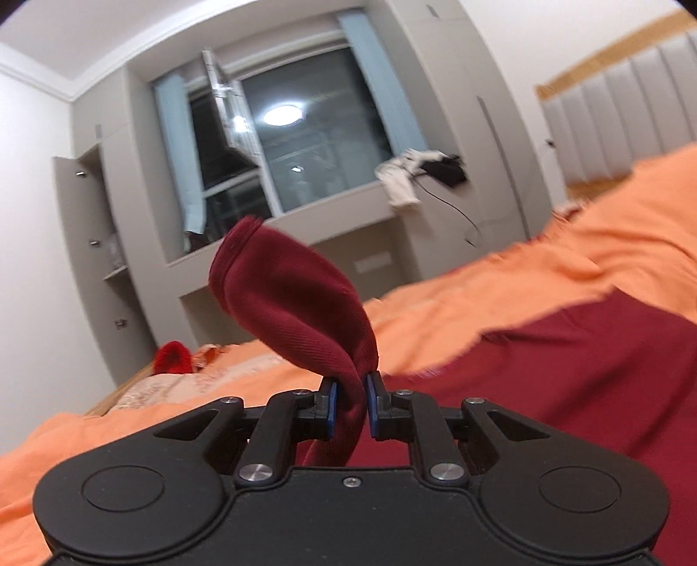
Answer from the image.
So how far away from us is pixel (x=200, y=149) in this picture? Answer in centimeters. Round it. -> around 219 cm
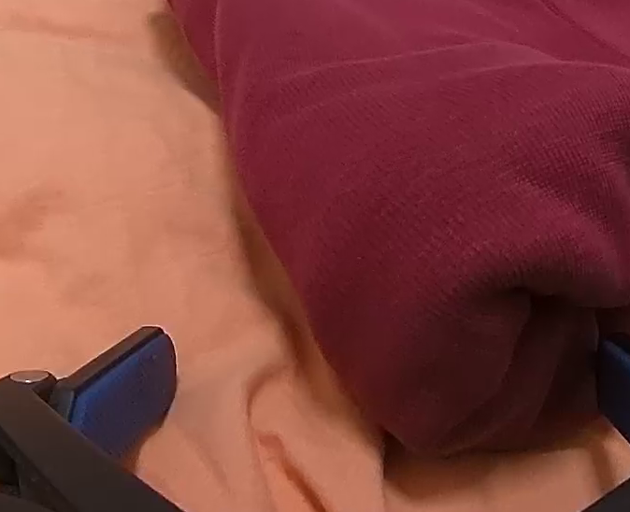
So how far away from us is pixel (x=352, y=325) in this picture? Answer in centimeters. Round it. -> around 13 cm
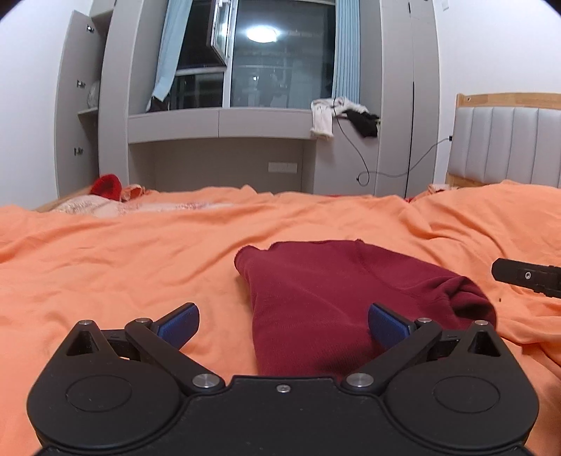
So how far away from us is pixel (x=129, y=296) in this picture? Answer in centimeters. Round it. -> around 28 cm
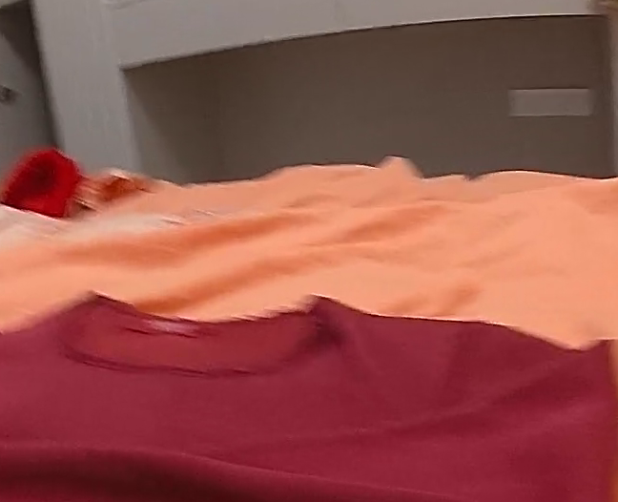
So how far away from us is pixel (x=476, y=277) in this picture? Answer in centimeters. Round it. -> around 47 cm
